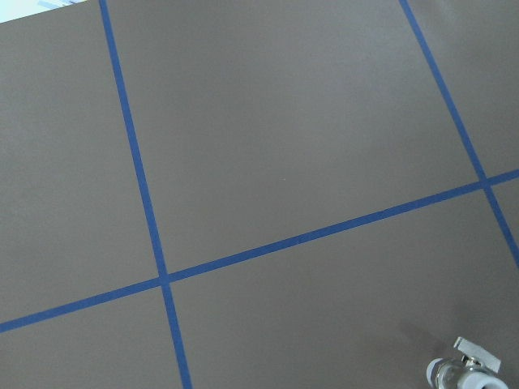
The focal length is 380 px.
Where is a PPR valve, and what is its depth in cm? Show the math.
Pixel: (476, 370)
Endpoints: (430, 363), (500, 363)
Apparent size = 500 − 430 = 70 px
Actual size ≈ 6.9 cm
Distance = focal length × actual size / apparent size = 380 × 6.9 / 70 = 37.5 cm
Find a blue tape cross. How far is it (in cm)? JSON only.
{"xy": [117, 72], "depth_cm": 48.8}
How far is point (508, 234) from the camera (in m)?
0.447
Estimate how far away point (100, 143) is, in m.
0.467
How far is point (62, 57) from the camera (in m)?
0.492
